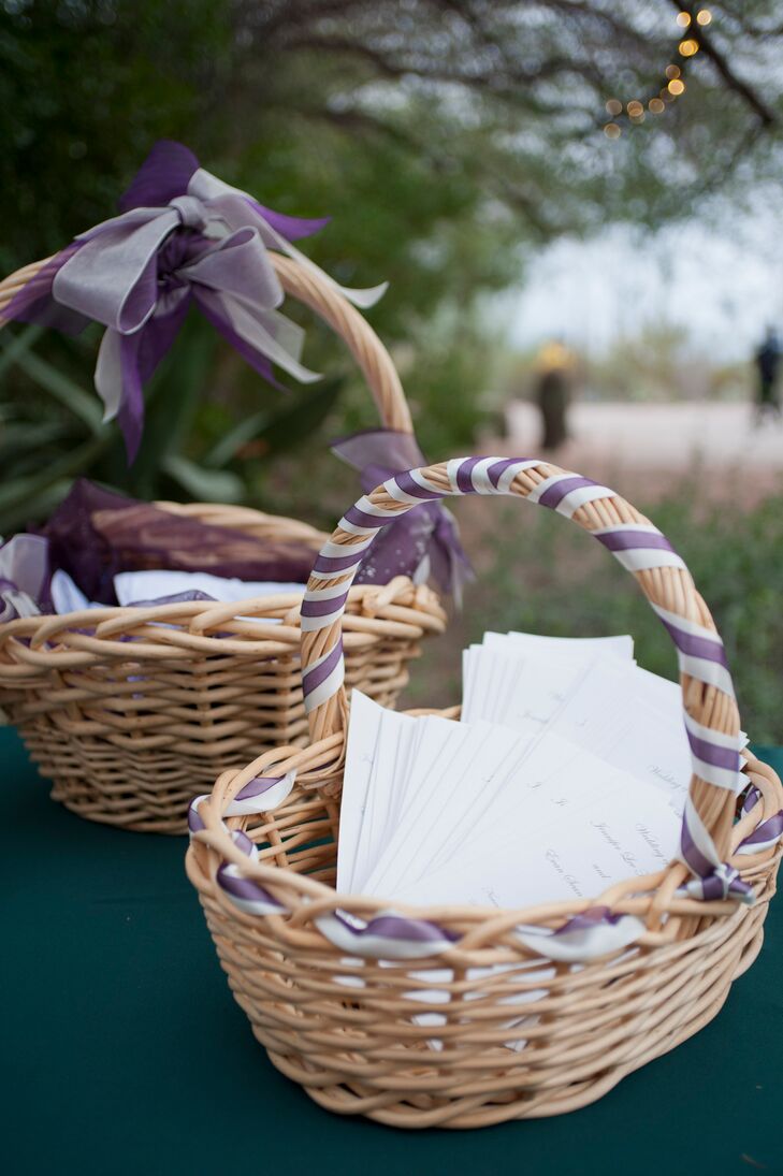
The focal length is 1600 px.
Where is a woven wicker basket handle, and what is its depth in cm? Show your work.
Position in the image: (612, 535)
Edge pixels: (341, 524), (733, 691)
Size in the image = sqrt((733 - 341)^2 + (691 - 524)^2) = 426 px
Real size ≈ 18.5 cm
Distance = focal length * real size / size in the image = 1600 * 18.5 / 426 = 69.5 cm
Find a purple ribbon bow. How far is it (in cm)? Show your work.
Position in the image: (409, 531)
Edge pixels: (367, 432), (457, 604)
Size in the image = sqrt((457 - 367)^2 + (604 - 432)^2) = 194 px
Real size ≈ 13.4 cm
Distance = focal length * real size / size in the image = 1600 * 13.4 / 194 = 110.5 cm
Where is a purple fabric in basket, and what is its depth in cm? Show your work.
Position in the image: (157, 542)
Edge pixels: (41, 531), (312, 564)
Size in the image = sqrt((312 - 41)^2 + (564 - 531)^2) = 273 px
Real size ≈ 19.8 cm
Distance = focal length * real size / size in the image = 1600 * 19.8 / 273 = 116.0 cm
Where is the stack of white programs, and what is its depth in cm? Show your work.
Position in the image: (518, 781)
Edge pixels: (341, 838), (683, 728)
Size in the image = sqrt((683 - 341)^2 + (838 - 728)^2) = 359 px
Real size ≈ 18.3 cm
Distance = focal length * real size / size in the image = 1600 * 18.3 / 359 = 81.6 cm
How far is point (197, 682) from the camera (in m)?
0.909
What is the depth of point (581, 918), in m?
0.652
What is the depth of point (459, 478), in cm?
74.6
